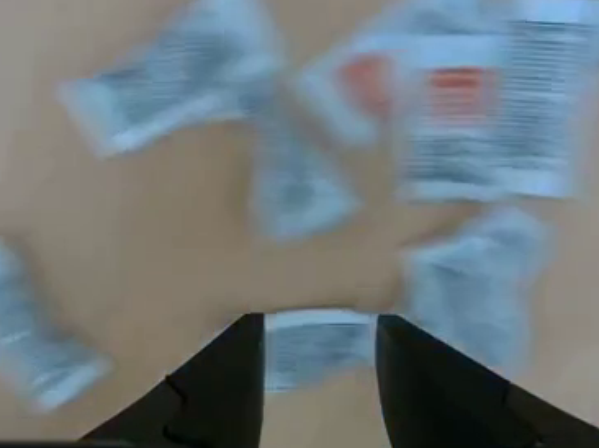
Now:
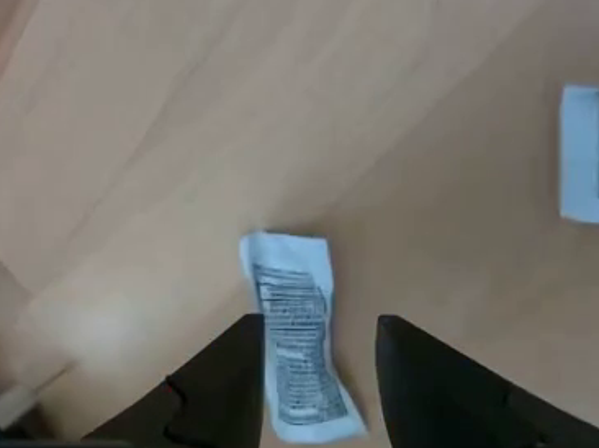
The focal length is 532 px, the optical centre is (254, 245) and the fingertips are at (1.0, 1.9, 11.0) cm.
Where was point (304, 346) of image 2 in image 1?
[22, 322]
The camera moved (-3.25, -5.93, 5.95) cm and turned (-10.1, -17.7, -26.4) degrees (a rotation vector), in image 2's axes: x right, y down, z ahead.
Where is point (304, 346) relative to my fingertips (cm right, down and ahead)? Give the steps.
Same point in image 1: (22, 322)
Lens distortion: small
Without the rotation = (22, 322) rotated by (10.1, 17.7, 26.4) degrees = (205, 161)
Disparity in y = 161 − 346 = -185 px
Pixels from centre = 161 − 245 = -84 px
Depth = (focal length × move down − pixels from centre × move ahead) ÷ disparity = (532 × (-5.93) − (-84) × 5.95) ÷ (-185) = (-3154.76 − (-499.8)) ÷ (-185) = -2654.96 ÷ (-185) = 14.4 cm
Right of the camera = (x − centre x) × depth ÷ focal length = (304 − 254) × 14.4 ÷ 532 = 1.4 cm
Down from the camera = (y − centre y) × depth ÷ focal length = (346 − 245) × 14.4 ÷ 532 = 2.7 cm
From the fingertips = (right, down, depth) − fingertips = (1.4, 2.7, 14.4) − (1.0, 1.9, 11.0) = (0.4, 0.8, 3.4) cm
Between the fingers? no
